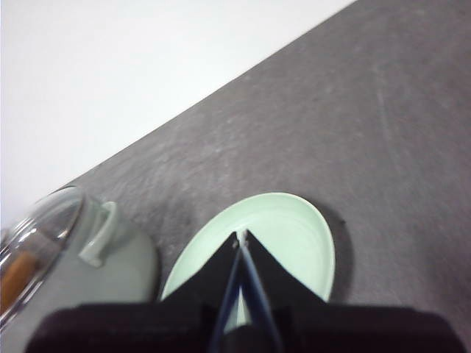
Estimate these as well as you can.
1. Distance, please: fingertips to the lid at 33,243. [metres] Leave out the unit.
0.443
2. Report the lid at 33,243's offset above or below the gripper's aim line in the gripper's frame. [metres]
down: 0.182
